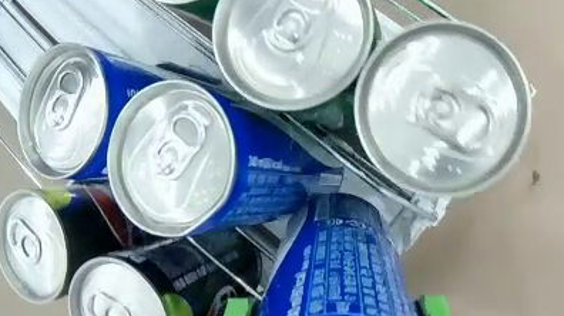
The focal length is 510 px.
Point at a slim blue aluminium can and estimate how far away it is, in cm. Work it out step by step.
Pixel: (197, 164)
Opposite edges: (181, 236), (250, 113)
Size in the image = √((250 − 181)² + (236 − 113)²) = 141 px
True size ≈ 4.8 cm
Depth = focal length × true size / size in the image = 510 × 4.8 / 141 = 17.4 cm
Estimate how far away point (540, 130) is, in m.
0.275
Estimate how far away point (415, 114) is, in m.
0.149
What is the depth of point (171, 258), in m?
0.213
